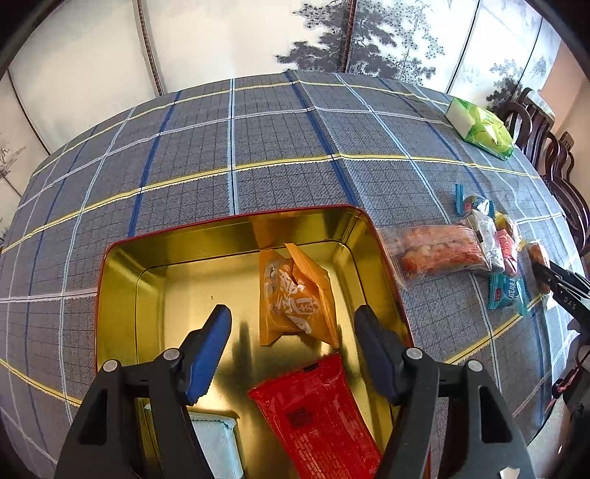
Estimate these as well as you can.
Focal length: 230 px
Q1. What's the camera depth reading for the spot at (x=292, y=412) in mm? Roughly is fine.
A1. 111

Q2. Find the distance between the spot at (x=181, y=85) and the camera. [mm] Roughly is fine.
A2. 427

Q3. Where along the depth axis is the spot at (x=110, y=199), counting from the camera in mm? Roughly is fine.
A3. 196

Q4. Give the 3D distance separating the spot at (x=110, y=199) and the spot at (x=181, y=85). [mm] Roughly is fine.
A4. 450

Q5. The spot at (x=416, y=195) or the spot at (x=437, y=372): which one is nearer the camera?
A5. spot at (x=437, y=372)

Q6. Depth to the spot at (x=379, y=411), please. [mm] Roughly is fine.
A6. 121

